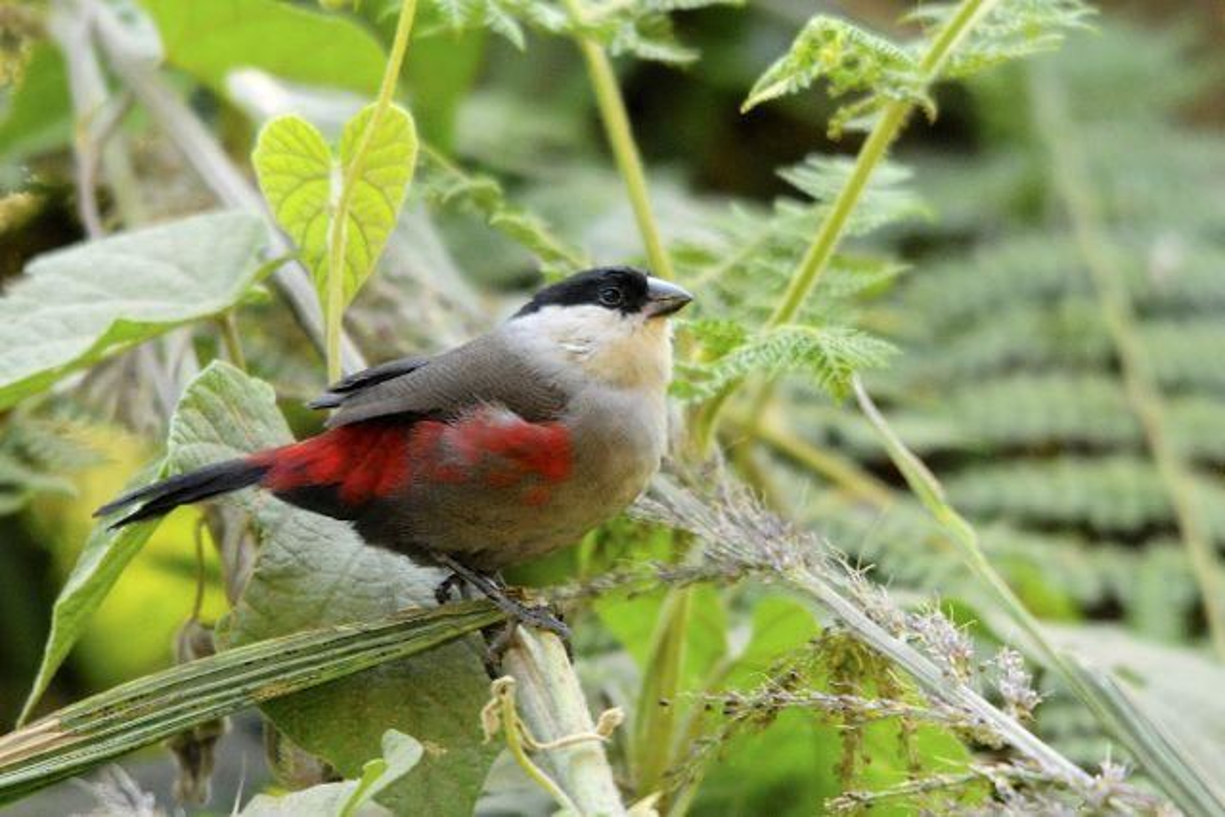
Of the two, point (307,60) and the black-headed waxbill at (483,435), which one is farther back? Point (307,60)
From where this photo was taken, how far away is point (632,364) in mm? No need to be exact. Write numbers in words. Four hundred seventy-three millimetres
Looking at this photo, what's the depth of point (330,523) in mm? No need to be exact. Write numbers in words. Four hundred fifty-nine millimetres
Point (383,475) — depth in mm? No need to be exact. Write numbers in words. Four hundred fifty-four millimetres
